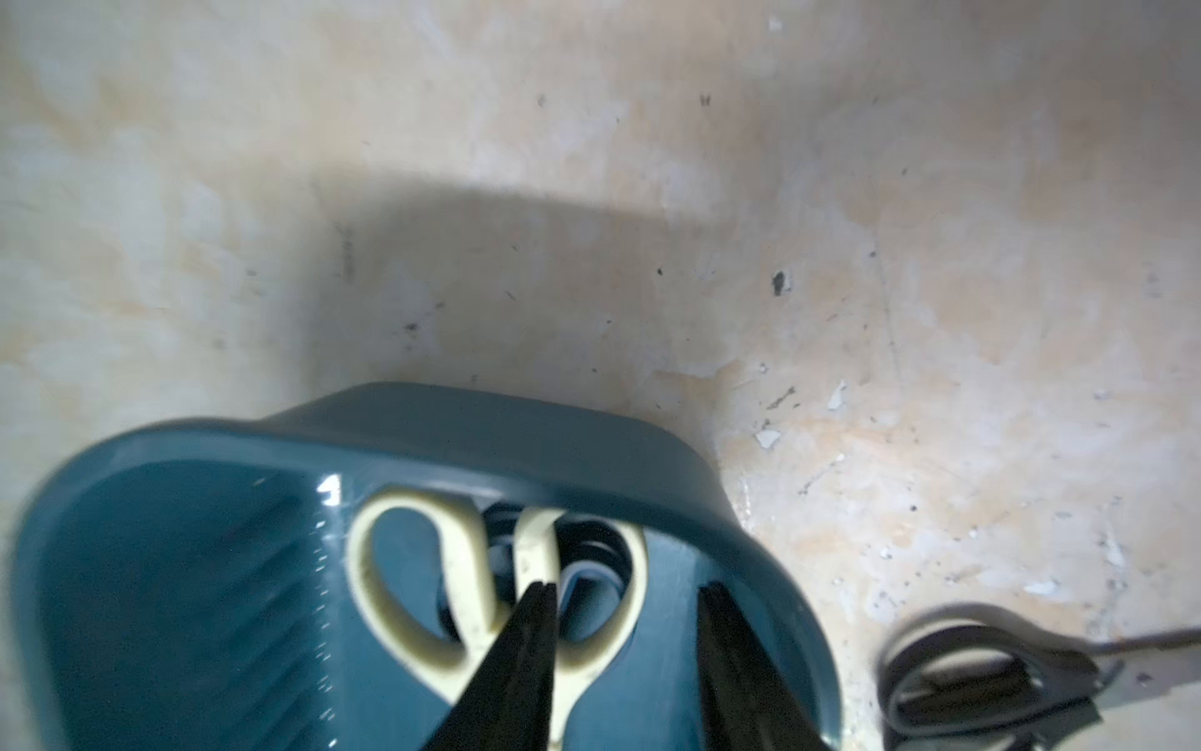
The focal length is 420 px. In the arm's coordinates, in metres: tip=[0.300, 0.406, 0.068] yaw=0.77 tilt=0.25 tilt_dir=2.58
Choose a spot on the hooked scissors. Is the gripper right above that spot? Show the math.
Hooked scissors: pixel (444, 663)
Spot straight below the gripper: (620, 498)
Gap right in the image ≈ -0.053 m
Gap up in the image ≈ -0.040 m
Image right, in the arm's axes = (cos(yaw), sin(yaw)) = (cos(0.77), sin(0.77)) = (0.718, 0.696)
Image up, in the arm's axes = (-sin(yaw), cos(yaw)) = (-0.696, 0.718)
Move = gap right × image right + gap up × image up = -0.053 × (0.718, 0.696) + (-0.040) × (-0.696, 0.718) = (-0.010, -0.066) m
New position = tip + move = (0.300, 0.406) + (-0.010, -0.066) = (0.290, 0.340) m
Length of the move = √((-0.010)² + (-0.066)²) = 0.067 m
Lined up (within 0.02 m)? 0.067 ≥ 0.02, so no
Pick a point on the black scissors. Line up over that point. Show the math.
Black scissors: pixel (978, 686)
Spot straight below the gripper: (620, 498)
Gap right in the image ≈ 0.129 m
Gap up in the image ≈ -0.065 m
Image right, in the arm's axes = (cos(yaw), sin(yaw)) = (cos(0.77), sin(0.77)) = (0.718, 0.696)
Image up, in the arm's axes = (-sin(yaw), cos(yaw)) = (-0.696, 0.718)
Move = gap right × image right + gap up × image up = 0.129 × (0.718, 0.696) + (-0.065) × (-0.696, 0.718) = (0.138, 0.043) m
New position = tip + move = (0.300, 0.406) + (0.138, 0.043) = (0.438, 0.449) m
Length of the move = √(0.138² + 0.043²) = 0.145 m
Lined up already (within 0.02 m)? 0.145 ≥ 0.02, so no
